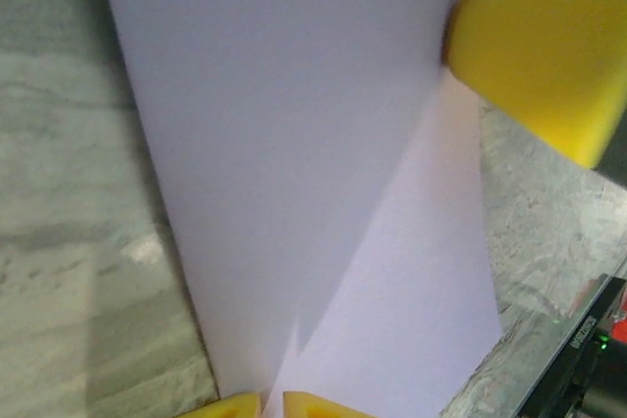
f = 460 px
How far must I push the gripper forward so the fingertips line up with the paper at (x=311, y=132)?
0.014 meters
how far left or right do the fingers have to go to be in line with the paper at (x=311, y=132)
Right: 0.007 meters
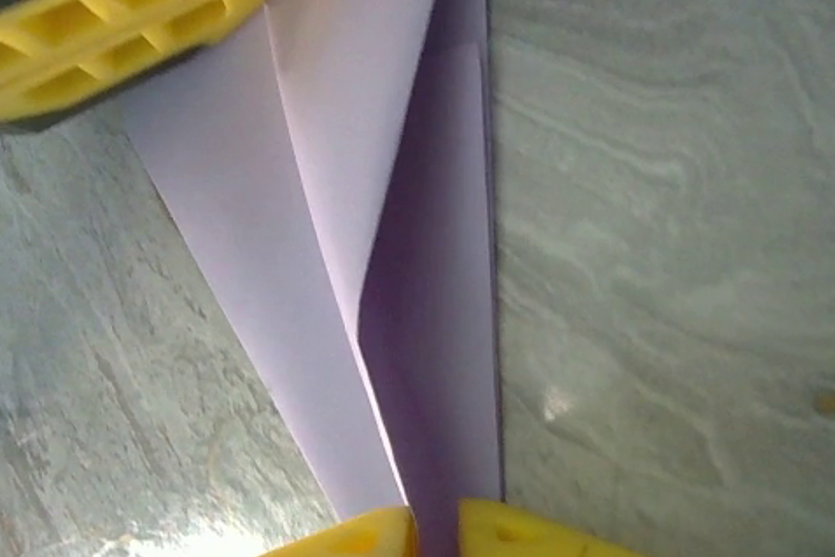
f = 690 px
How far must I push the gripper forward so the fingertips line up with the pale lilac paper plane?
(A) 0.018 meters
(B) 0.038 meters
(B)
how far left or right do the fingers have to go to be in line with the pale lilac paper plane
Left: 0.020 meters
